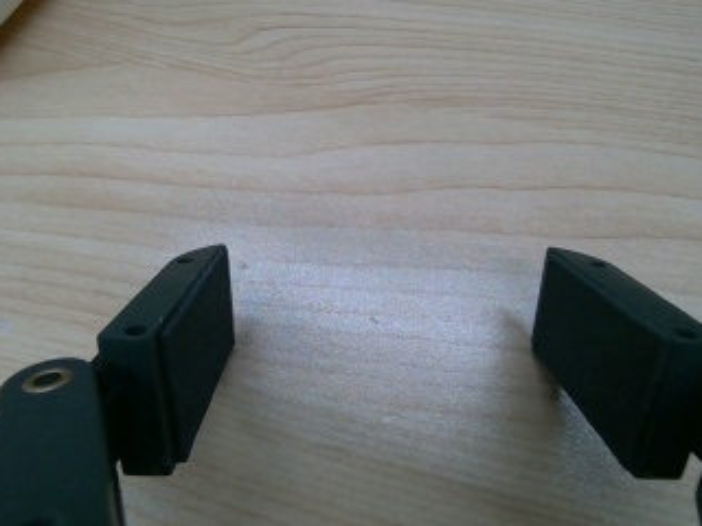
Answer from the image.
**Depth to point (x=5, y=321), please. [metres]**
0.105 metres

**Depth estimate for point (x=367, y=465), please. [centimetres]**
9.2 centimetres

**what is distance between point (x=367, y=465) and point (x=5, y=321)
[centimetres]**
8.5 centimetres

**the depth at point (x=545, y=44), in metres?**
0.154 metres

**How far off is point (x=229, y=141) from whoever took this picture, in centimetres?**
13.1 centimetres

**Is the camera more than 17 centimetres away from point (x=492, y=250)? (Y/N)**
N

